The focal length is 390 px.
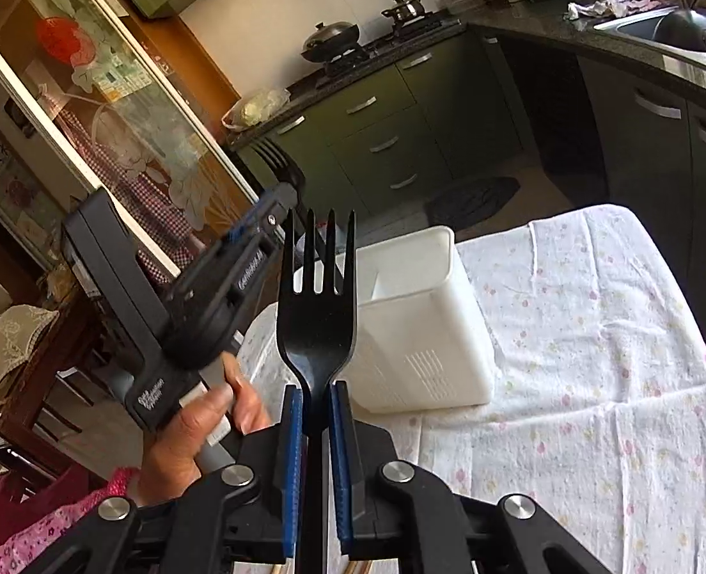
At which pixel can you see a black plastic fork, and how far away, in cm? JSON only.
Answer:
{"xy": [317, 323], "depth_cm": 13.1}

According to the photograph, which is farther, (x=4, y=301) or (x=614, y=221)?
(x=4, y=301)

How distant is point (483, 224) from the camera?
1.695 metres

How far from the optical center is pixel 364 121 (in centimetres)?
171.3

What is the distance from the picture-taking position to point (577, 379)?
0.989 feet

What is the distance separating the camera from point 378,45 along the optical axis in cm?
171.4

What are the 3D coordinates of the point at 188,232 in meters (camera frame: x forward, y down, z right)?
(1.342, -0.204, -0.596)

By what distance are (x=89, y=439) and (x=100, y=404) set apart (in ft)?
1.048

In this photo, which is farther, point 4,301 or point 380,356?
point 4,301

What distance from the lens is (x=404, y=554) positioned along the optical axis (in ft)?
0.204

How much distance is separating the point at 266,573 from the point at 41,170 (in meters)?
3.379

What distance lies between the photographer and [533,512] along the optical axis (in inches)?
2.55

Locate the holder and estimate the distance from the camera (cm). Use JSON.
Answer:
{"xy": [415, 329], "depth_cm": 27.4}

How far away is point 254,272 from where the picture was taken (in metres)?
0.192

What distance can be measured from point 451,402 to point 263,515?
0.299 meters

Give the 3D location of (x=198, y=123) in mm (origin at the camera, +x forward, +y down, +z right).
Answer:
(1621, -772, -697)

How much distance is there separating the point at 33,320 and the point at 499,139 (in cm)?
250.6

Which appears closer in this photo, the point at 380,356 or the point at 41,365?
the point at 380,356

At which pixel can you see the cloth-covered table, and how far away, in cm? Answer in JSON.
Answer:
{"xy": [600, 393], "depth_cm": 27.9}

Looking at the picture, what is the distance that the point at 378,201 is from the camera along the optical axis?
200.1 cm
